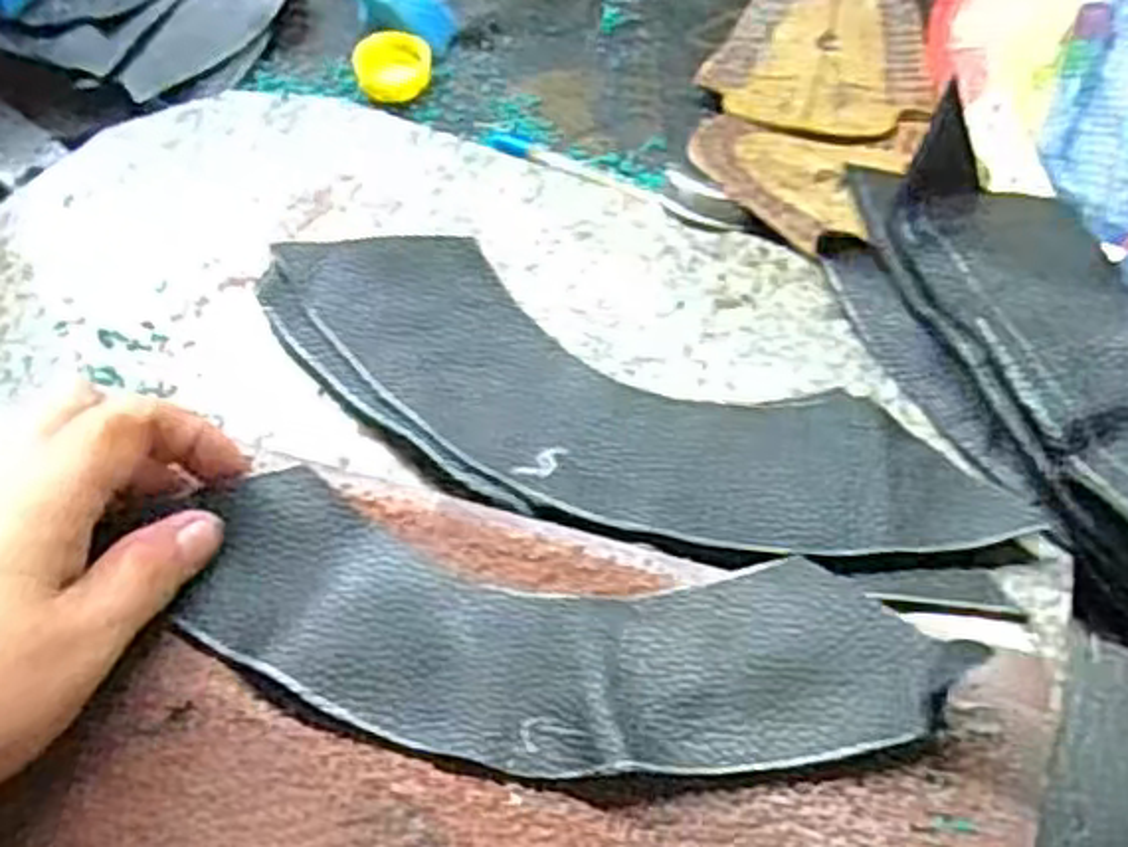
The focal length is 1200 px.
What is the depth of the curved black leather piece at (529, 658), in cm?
31.7
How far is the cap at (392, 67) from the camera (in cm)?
49.8
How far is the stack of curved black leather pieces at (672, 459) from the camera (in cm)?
37.2
